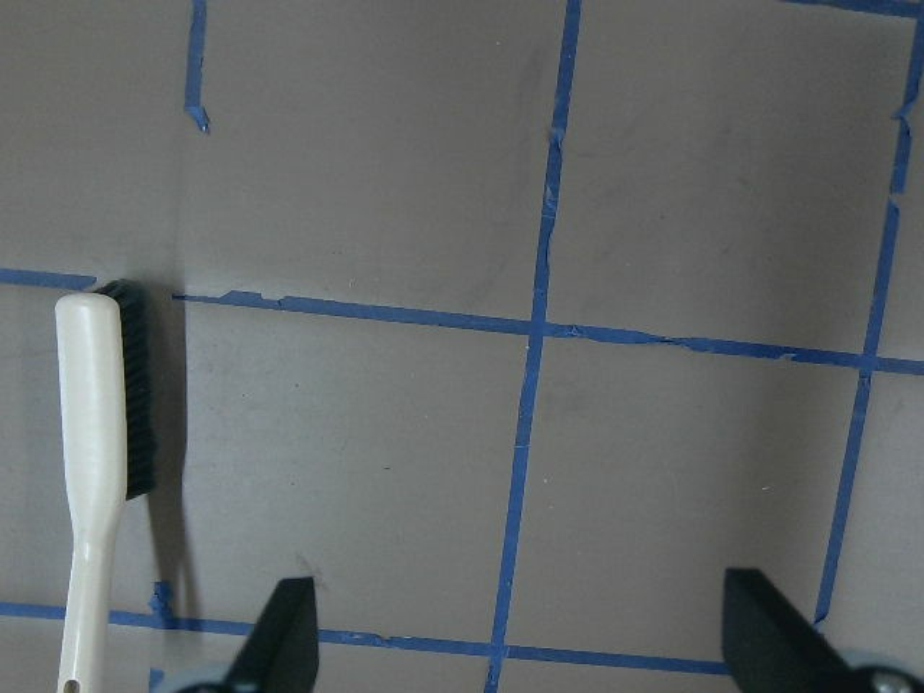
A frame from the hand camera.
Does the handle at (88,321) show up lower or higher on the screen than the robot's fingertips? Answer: higher
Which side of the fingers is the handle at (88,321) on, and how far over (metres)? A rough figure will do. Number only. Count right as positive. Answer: -0.24
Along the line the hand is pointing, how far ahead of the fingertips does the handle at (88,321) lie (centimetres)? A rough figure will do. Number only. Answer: 25
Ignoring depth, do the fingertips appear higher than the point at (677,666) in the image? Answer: yes
